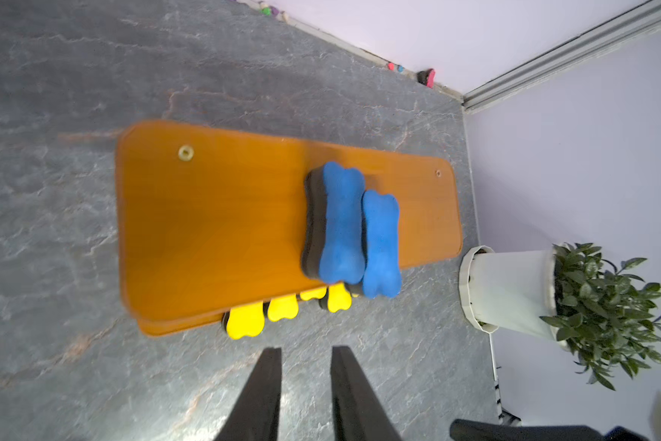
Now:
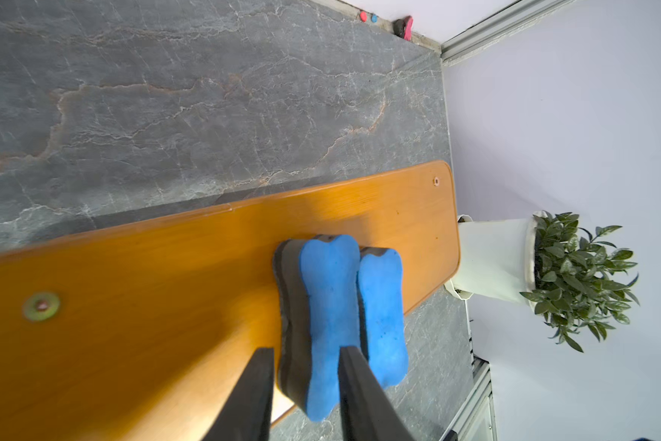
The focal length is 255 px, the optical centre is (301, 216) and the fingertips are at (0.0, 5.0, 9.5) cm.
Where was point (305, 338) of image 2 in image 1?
[321, 222]
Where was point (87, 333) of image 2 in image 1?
[202, 176]
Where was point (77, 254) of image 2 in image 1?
[204, 133]
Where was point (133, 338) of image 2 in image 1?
[223, 190]
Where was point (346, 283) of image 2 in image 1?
[354, 198]
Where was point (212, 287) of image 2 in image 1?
[266, 181]
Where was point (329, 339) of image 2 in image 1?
[338, 229]
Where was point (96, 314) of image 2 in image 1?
[208, 168]
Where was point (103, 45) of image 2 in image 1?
[202, 66]
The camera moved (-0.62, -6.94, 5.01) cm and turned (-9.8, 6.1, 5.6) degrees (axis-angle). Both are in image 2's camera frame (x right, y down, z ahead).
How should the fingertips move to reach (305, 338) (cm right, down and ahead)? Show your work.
Same point in image 1: (321, 222)
Lens distortion: small
Corrected for the turn = (321, 222) rotated by (9.8, -6.1, -5.6) degrees = (292, 178)
Shift in y = 178 - 338 = -160 px
Pixels from centre = 178 - 216 = -38 px
Depth = (focal length · move down - pixels from centre · move ahead) / shift = (255 · (-6.94) - (-38) · 5.01) / (-160) = (-1769.7 - (-190.38)) / (-160) = -1579.32 / (-160) = 9.9 cm
Right of the camera ≈ 0.1 cm
Down from the camera ≈ 4.4 cm
From the fingertips = (right, down, depth) - fingertips = (0.1, 4.4, 9.9) - (0.0, 5.0, 9.5) = (0.1, -0.6, 0.4) cm
Would the fingertips close on that exact spot? maybe
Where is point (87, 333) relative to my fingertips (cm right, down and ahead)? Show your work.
Same point in image 1: (202, 176)
Lens distortion: small
Corrected for the turn = (202, 176) rotated by (9.8, -6.1, -5.6) degrees = (158, 139)
Shift in y = 139 - 333 = -194 px
Pixels from centre = 139 - 216 = -77 px
Depth = (focal length · move down - pixels from centre · move ahead) / shift = (255 · (-6.94) - (-77) · 5.01) / (-194) = (-1769.7 - (-385.77)) / (-194) = -1383.93 / (-194) = 7.1 cm
Right of the camera ≈ -6.0 cm
Down from the camera ≈ 3.1 cm
From the fingertips = (right, down, depth) - fingertips = (-6.0, 3.1, 7.1) - (0.0, 5.0, 9.5) = (-6.0, -1.9, -2.4) cm
Would the fingertips close on that exact spot? no
